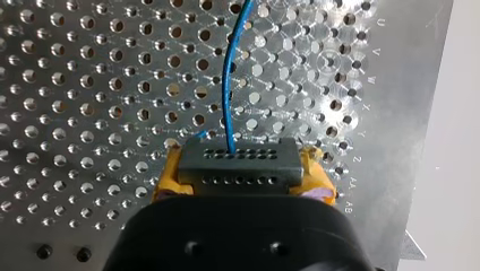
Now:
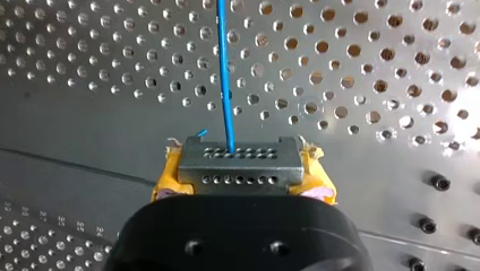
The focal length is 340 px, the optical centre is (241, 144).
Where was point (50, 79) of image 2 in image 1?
out of view
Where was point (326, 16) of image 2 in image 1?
out of view
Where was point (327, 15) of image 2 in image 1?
out of view
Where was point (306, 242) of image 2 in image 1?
on the gripper
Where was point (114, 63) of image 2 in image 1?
out of view
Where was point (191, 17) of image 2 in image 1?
out of view
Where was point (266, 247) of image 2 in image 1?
on the gripper
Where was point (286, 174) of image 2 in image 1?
moved
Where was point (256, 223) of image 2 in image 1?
on the gripper
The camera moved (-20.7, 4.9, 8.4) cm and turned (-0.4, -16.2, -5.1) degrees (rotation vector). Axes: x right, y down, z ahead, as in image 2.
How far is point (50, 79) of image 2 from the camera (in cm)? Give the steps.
Match in image 1: out of view, so can't triangulate
Depth ≈ 28.5 cm
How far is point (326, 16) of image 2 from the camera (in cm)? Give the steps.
Match in image 1: out of view, so can't triangulate
Depth ≈ 21.9 cm
